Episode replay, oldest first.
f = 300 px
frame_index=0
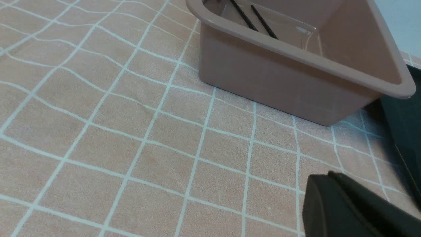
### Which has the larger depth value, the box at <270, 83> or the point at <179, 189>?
The box at <270, 83>.

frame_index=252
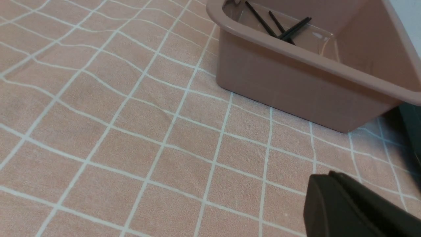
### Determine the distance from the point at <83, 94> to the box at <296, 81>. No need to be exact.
Roughly 20 cm.

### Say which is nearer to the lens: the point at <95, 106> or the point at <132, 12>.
The point at <95, 106>.

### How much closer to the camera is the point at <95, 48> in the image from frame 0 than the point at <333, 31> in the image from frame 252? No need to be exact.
19 cm.

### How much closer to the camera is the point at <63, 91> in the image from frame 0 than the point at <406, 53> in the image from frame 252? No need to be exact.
6 cm.

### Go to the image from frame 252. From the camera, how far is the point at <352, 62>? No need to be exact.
Roughly 42 cm.

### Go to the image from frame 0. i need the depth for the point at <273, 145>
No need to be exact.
Roughly 30 cm.

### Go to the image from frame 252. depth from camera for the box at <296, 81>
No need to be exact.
Roughly 29 cm.

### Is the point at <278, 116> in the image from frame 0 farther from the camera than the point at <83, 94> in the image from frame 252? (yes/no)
Yes.

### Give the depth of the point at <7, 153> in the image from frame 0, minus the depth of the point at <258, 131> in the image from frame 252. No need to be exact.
-9 cm.

